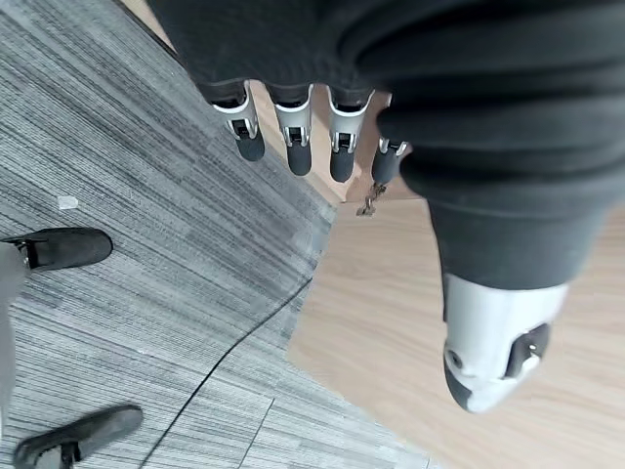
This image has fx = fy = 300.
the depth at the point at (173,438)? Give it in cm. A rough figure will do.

About 65 centimeters.

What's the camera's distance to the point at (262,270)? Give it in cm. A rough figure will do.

About 72 centimeters.

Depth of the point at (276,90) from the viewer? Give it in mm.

About 110 millimeters.

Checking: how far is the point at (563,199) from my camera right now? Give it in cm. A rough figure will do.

About 5 centimeters.

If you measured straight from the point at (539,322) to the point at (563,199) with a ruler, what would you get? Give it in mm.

About 30 millimeters.

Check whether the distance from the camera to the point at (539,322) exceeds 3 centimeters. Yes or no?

Yes.

